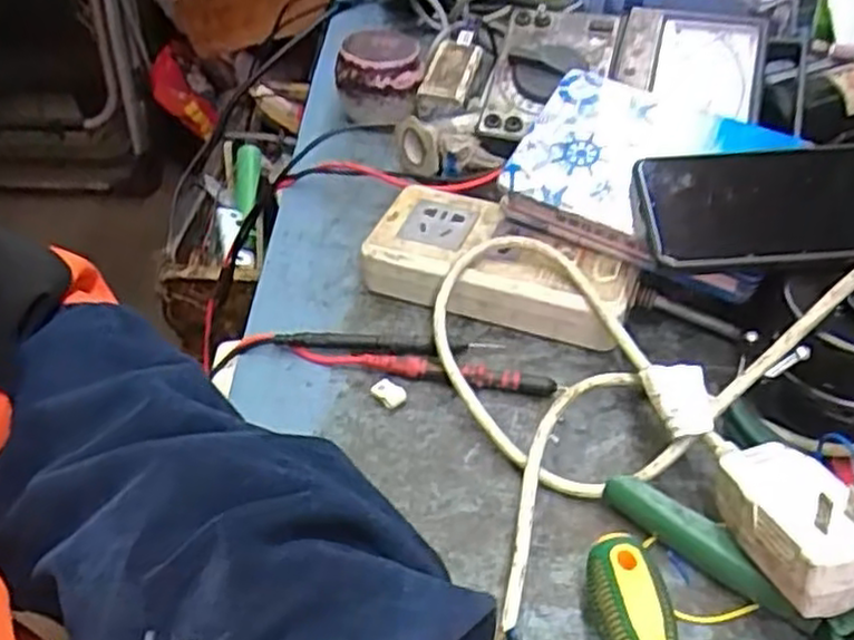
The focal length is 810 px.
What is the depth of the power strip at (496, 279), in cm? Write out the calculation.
Edge pixels: (367, 235), (631, 302)
True span ≈ 15.2 cm
Span in pixels = √((631 − 367)² + (302 − 235)²) = 272 px
Distance from the camera = focal length × true span / span in pixels = 810 × 15.2 / 272 = 45.3 cm
